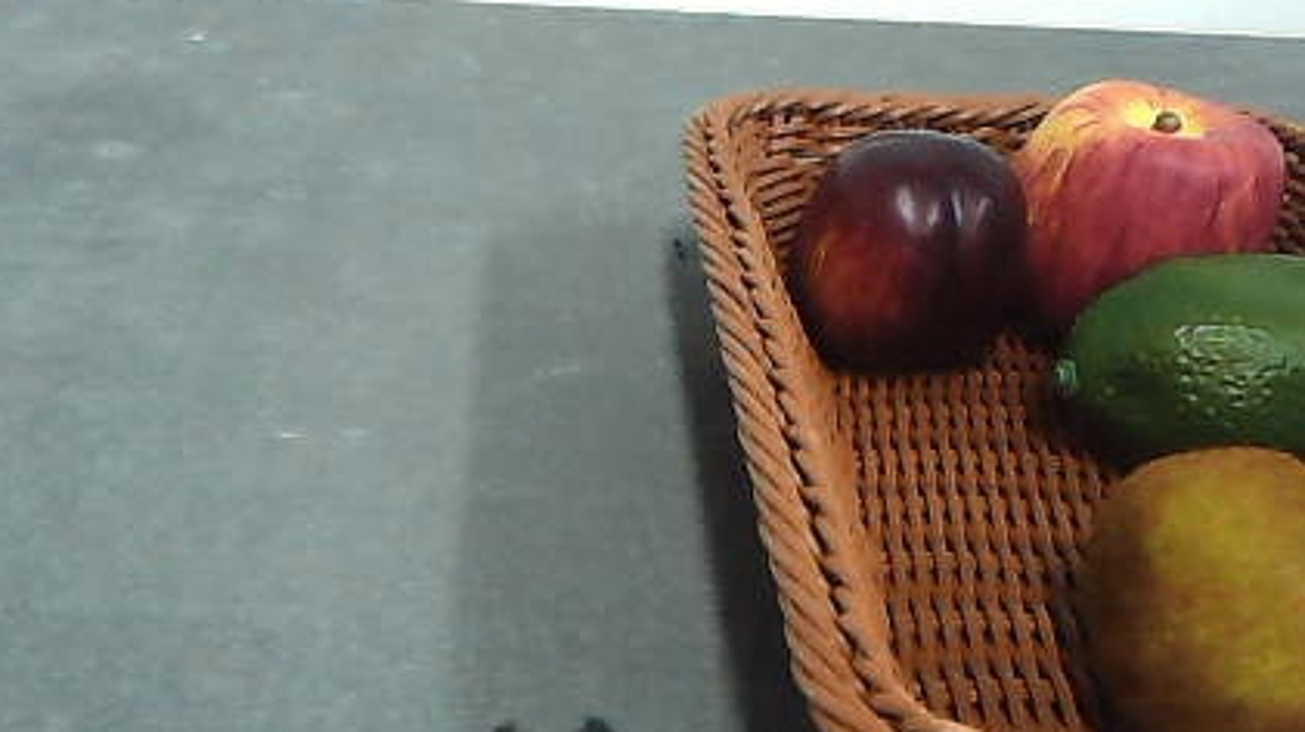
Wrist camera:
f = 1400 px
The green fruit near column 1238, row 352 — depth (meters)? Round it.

Its depth is about 0.33m.

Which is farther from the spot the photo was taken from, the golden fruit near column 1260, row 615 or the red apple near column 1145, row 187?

The farther one is the red apple.

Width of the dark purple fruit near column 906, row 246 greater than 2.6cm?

Yes.

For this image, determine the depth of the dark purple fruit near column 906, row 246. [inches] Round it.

Around 14in.

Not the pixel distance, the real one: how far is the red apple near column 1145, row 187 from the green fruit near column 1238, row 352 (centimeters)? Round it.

About 6cm.

